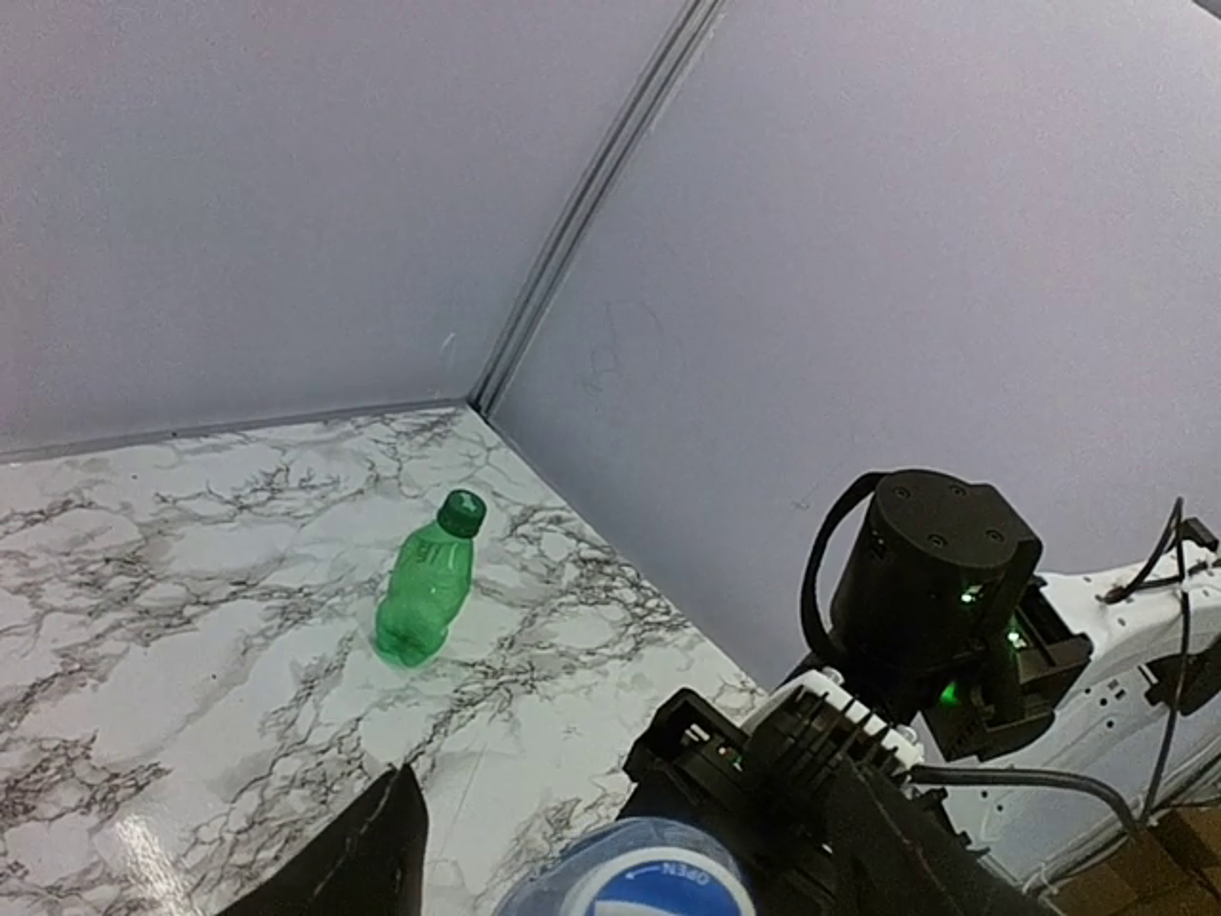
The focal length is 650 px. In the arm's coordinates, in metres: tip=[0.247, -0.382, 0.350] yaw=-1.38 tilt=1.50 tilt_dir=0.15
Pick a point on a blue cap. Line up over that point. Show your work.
Blue cap: pixel (641, 882)
Where the gripper would land: below the image
Error right in the image: about 0.022 m
Error up in the image: about 0.005 m
Image right, in the arm's axes = (cos(yaw), sin(yaw)) = (cos(-1.38), sin(-1.38)) = (0.190, -0.982)
Image up, in the arm's axes = (-sin(yaw), cos(yaw)) = (0.982, 0.190)
Move = error right * image right + error up * image up = 0.022 * (0.190, -0.982) + 0.005 * (0.982, 0.190) = (0.009, -0.021) m
New position = tip + move = (0.247, -0.382) + (0.009, -0.021) = (0.256, -0.403) m
Distance to move = sqrt(0.009^2 + (-0.021)^2) = 0.023 m
Lined up already (within 0.02 m)? 0.023 >= 0.02, so no
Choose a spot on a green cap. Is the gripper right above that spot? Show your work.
Green cap: pixel (462, 510)
Where the gripper would land: below the image
Error right in the image: about -0.028 m
Error up in the image: about 0.305 m
Image right, in the arm's axes = (cos(yaw), sin(yaw)) = (cos(-1.38), sin(-1.38)) = (0.190, -0.982)
Image up, in the arm's axes = (-sin(yaw), cos(yaw)) = (0.982, 0.190)
Move = error right * image right + error up * image up = -0.028 * (0.190, -0.982) + 0.305 * (0.982, 0.190) = (0.294, 0.085) m
New position = tip + move = (0.247, -0.382) + (0.294, 0.085) = (0.541, -0.297) m
Distance to move = sqrt(0.294^2 + 0.085^2) = 0.306 m
Lined up (within 0.02 m)? 0.306 >= 0.02, so no
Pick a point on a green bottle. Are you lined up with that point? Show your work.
Green bottle: pixel (422, 596)
Where the gripper would land: below the image
Error right in the image: about -0.028 m
Error up in the image: about 0.295 m
Image right, in the arm's axes = (cos(yaw), sin(yaw)) = (cos(-1.38), sin(-1.38)) = (0.190, -0.982)
Image up, in the arm's axes = (-sin(yaw), cos(yaw)) = (0.982, 0.190)
Move = error right * image right + error up * image up = -0.028 * (0.190, -0.982) + 0.295 * (0.982, 0.190) = (0.284, 0.084) m
New position = tip + move = (0.247, -0.382) + (0.284, 0.084) = (0.531, -0.298) m
Distance to move = sqrt(0.284^2 + 0.084^2) = 0.296 m
Lined up (within 0.02 m)? 0.296 >= 0.02, so no
